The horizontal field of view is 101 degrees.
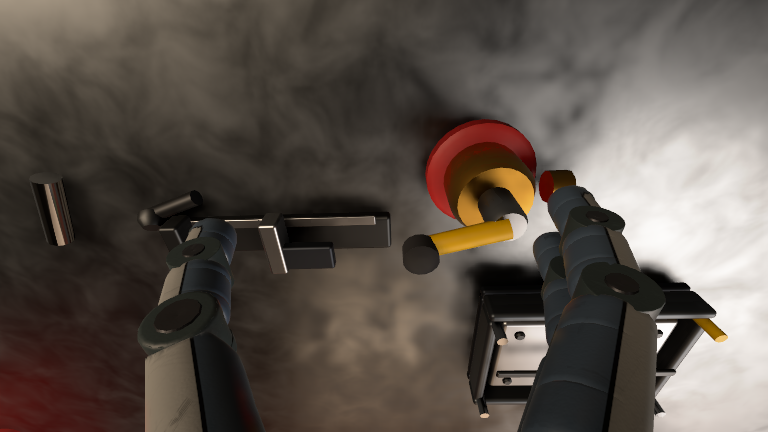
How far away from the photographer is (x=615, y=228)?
8.5cm

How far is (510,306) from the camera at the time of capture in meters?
0.355

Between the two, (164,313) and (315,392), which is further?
(315,392)

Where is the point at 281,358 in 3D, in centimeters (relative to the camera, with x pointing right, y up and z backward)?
(-15.0, -20.8, -46.7)

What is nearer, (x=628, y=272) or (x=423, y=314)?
(x=628, y=272)

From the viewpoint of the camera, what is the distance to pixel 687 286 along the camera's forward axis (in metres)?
0.369

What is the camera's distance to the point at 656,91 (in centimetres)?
26.6

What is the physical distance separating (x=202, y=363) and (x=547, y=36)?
296 mm

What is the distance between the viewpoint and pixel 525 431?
0.049 meters

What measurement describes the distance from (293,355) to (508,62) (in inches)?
17.68

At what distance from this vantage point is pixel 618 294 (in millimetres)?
64

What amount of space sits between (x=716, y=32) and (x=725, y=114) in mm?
74

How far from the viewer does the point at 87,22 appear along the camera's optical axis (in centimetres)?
24.6

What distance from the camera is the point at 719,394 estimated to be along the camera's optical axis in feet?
1.637

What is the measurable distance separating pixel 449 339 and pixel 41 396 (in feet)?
2.229

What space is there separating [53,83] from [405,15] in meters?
0.299

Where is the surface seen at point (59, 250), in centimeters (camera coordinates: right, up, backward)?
(-37.1, -3.9, -36.6)

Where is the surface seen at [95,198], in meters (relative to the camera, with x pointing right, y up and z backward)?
(-0.296, 0.018, -0.328)

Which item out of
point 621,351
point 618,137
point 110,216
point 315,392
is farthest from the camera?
point 315,392

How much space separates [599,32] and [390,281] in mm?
303

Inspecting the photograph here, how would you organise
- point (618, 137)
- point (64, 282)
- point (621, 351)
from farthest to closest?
point (64, 282), point (618, 137), point (621, 351)

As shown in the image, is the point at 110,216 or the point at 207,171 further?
the point at 110,216

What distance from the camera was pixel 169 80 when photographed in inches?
10.51
